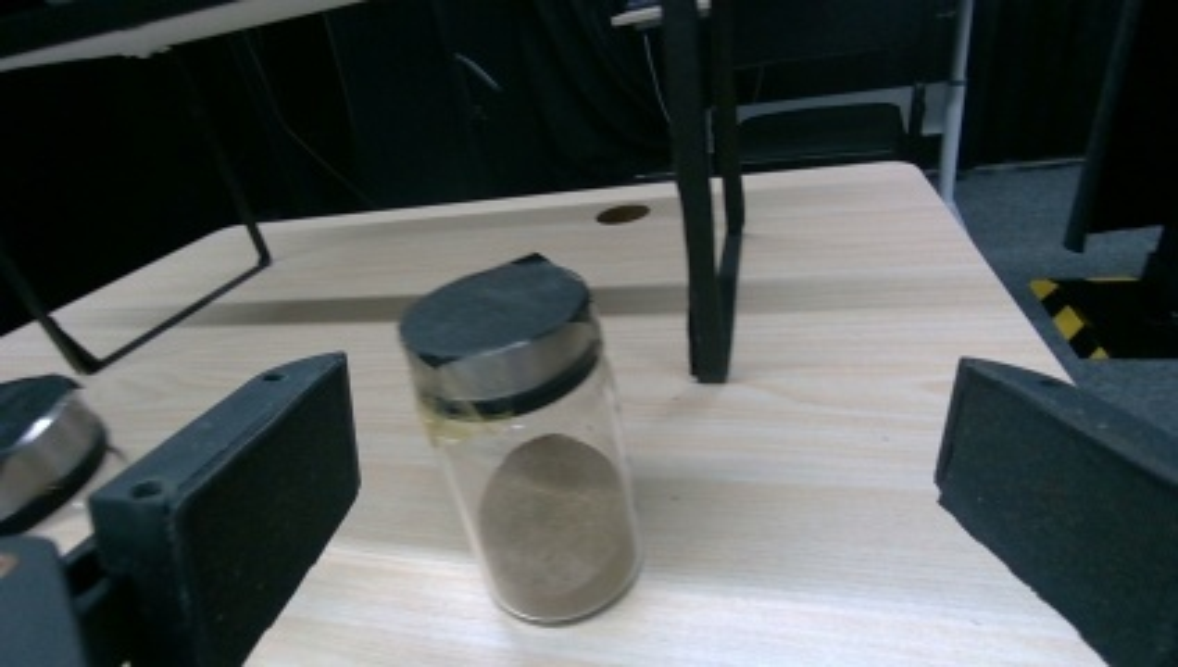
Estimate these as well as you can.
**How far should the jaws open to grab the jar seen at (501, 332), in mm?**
52 mm.

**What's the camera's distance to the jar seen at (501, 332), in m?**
0.154 m.

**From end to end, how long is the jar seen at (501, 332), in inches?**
4.5 in.

